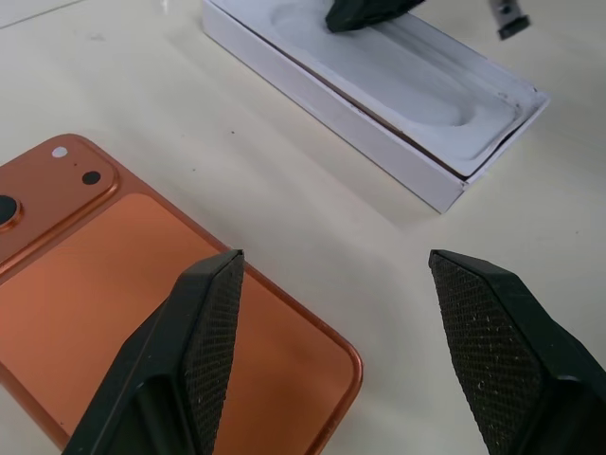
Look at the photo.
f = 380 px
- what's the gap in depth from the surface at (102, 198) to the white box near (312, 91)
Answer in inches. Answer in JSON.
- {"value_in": 1.5}
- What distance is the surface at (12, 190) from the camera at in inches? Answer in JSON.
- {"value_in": 5.9}
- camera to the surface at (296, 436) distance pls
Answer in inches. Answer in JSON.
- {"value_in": 4.3}
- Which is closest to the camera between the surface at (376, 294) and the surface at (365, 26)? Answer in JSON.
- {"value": "surface at (376, 294)"}
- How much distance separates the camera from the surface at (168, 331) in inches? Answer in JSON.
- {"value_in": 2.5}
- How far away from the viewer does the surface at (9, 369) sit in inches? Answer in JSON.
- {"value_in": 4.6}
